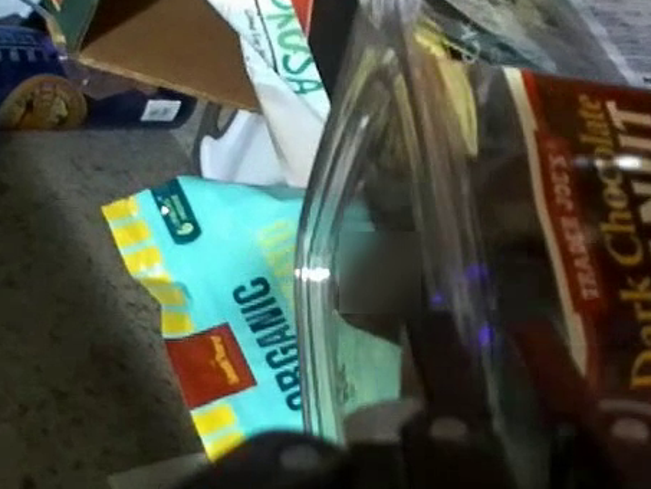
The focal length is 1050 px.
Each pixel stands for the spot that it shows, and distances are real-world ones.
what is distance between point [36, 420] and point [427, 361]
about 647 mm
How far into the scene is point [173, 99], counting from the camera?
about 1060 mm
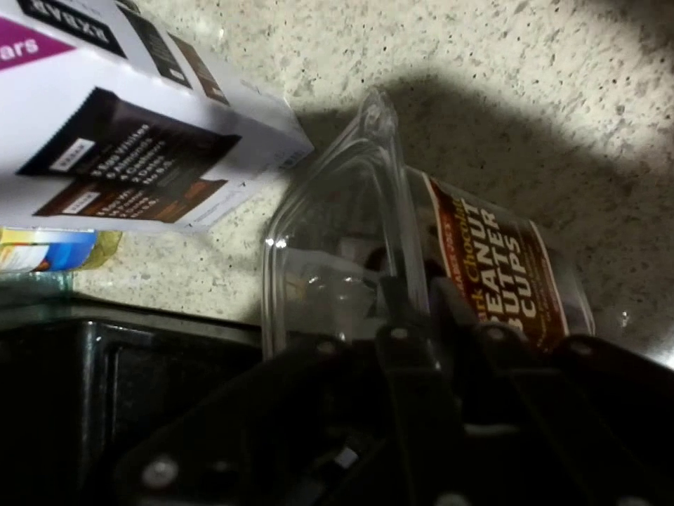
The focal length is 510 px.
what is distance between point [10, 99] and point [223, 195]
about 195 mm
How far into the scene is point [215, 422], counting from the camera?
about 94 mm
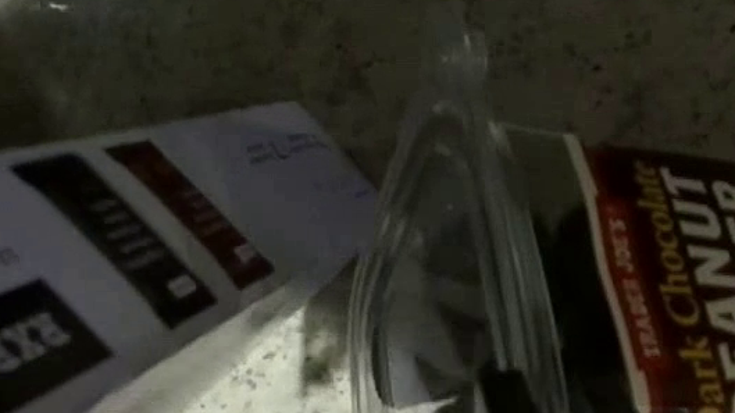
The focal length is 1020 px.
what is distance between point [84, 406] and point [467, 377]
about 71 mm
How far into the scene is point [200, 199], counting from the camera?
about 259 mm
